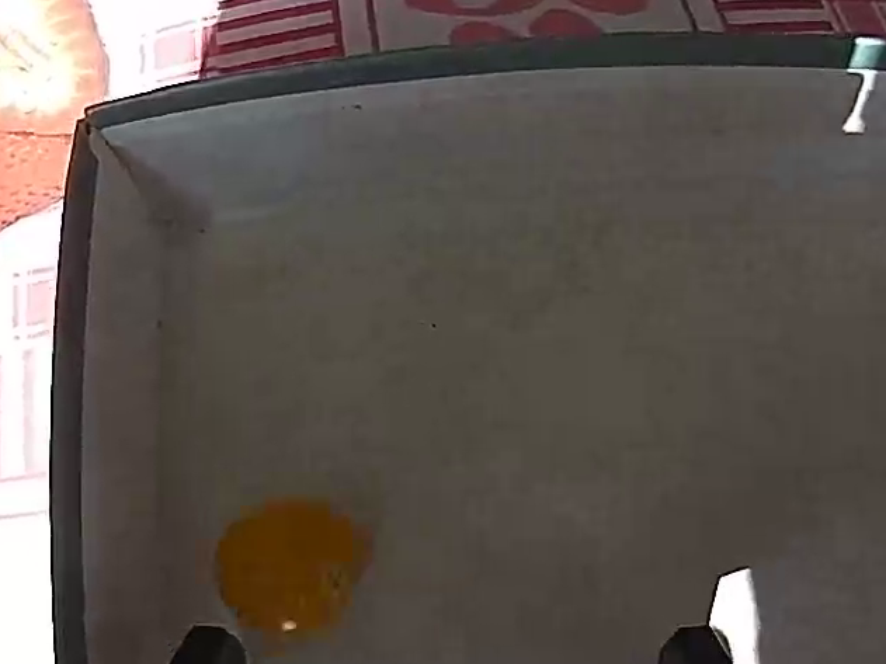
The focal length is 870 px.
which way must the yellow fruit @ (289, 560) travel sideways to end up centred in the photo?
Right.
If the yellow fruit @ (289, 560) stays put, which way does the white tray @ (618, 339) go to reach it, right or left?
Left.
Would the yellow fruit @ (289, 560) be narrow enough for fingers opened to 0.5 inches? Write 1 for yes and 0 for no.
0
Taking the white tray @ (618, 339) as the starting point, is the yellow fruit @ (289, 560) up or down in the frame?
Down.
